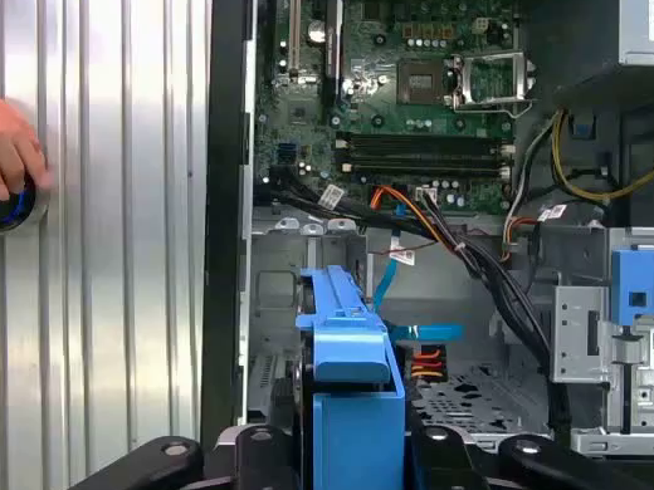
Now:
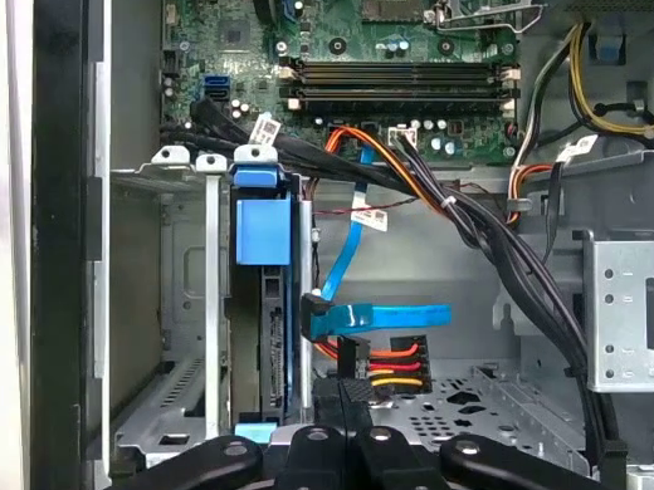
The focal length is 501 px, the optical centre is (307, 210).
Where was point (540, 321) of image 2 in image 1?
[521, 335]
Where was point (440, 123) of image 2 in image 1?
[454, 183]
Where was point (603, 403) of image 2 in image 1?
[560, 391]
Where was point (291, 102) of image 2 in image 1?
[344, 166]
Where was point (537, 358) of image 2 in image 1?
[522, 361]
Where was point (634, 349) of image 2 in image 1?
[579, 356]
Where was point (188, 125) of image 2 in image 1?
[265, 179]
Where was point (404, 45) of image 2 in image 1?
[428, 122]
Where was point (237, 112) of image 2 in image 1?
[302, 171]
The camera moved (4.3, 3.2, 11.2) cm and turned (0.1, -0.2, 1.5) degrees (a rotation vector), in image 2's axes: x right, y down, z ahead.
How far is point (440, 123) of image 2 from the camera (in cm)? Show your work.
Match in image 1: (454, 183)
Lens distortion: small
Corrected for the turn = (454, 183) rotated by (-0.1, 0.2, -1.5) degrees = (455, 180)
Shift in y = 180 - 123 = 57 px
Pixels from centre = 180 - 210 = -30 px
Depth = (focal length * move down - pixels from centre * move ahead) / shift = (501 * 3.2 - (-30) * 11.2) / 57 = (1603.2 - (-336)) / 57 = 1939.2 / 57 = 34.0 cm
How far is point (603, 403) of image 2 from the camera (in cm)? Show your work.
Match in image 1: (560, 391)
Lens distortion: small
Corrected for the turn = (560, 391) rotated by (-0.1, 0.2, -1.5) degrees = (567, 386)
Shift in x = 567 - 603 = -36 px
Pixels from centre = 567 - 307 = 260 px
Depth = (focal length * move right - pixels from centre * move ahead) / shift = (501 * 4.3 - 260 * 11.2) / (-36) = (2154.3 - 2912) / (-36) = -757.7 / (-36) = 21.0 cm
